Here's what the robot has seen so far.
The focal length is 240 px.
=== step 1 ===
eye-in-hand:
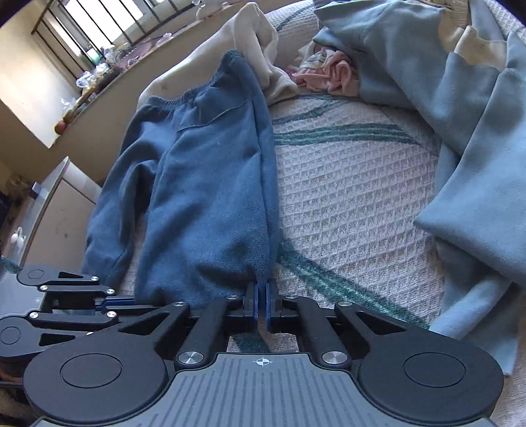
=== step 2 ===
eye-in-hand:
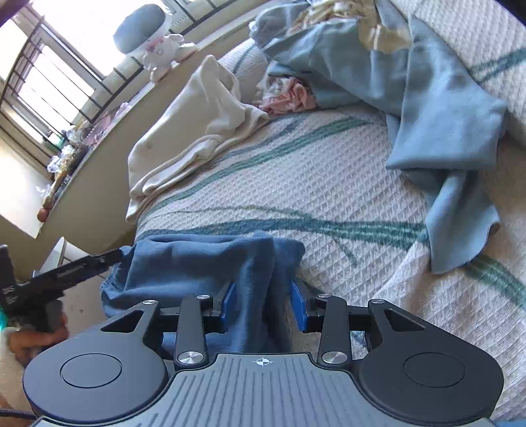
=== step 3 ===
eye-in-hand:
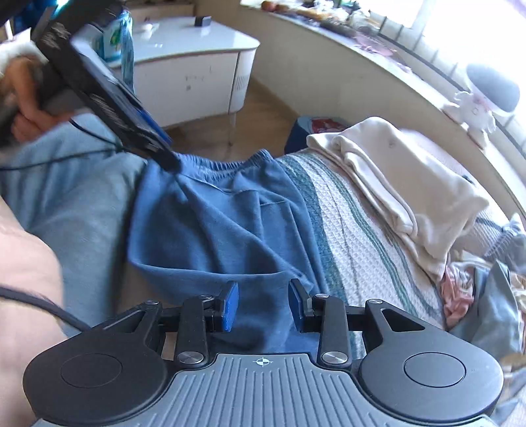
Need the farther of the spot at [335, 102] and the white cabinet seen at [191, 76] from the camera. the spot at [335, 102]
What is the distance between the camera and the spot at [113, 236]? Estimated at 0.222 m.
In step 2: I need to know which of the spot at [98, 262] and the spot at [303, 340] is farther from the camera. The spot at [98, 262] is further away.
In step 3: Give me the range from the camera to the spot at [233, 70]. That's 0.632 m.
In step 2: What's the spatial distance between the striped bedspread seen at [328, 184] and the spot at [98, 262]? Roughly 0.278 m.
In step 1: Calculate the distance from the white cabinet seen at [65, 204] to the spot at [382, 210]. I get 0.827 m.
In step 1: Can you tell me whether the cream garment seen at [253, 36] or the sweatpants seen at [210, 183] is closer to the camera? The sweatpants, it seems.
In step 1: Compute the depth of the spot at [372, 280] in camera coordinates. 0.144 m, roughly.
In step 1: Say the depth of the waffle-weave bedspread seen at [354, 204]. 0.174 m, roughly.
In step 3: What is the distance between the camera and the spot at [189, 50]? I'd say 0.506 m.
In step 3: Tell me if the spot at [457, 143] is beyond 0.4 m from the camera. Yes.
